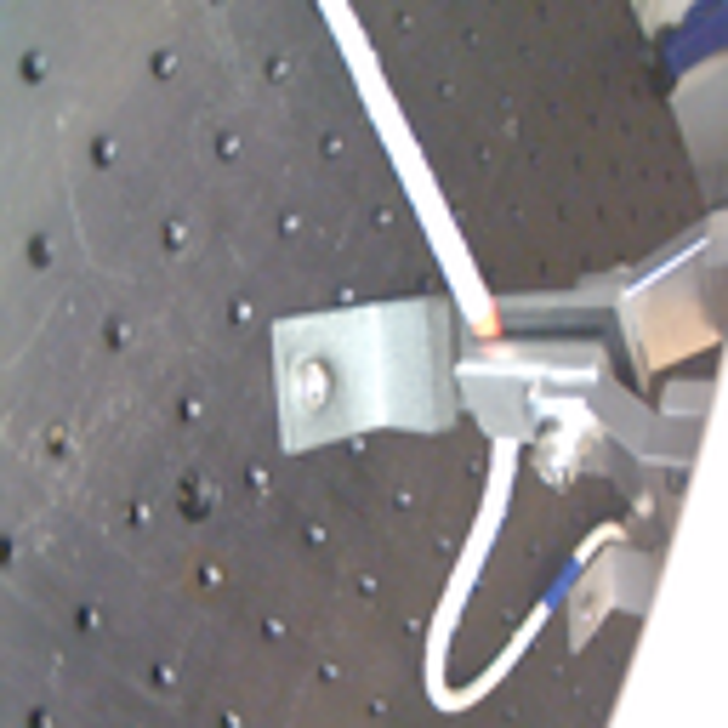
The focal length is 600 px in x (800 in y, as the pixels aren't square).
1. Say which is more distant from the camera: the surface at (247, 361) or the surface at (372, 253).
the surface at (372, 253)
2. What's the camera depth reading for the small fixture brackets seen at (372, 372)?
~7.3 inches
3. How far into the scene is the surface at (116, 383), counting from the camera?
~5.5 inches
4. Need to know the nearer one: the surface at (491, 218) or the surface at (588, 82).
the surface at (491, 218)
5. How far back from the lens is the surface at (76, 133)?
~5.2 inches
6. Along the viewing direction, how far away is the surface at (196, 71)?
~5.9 inches
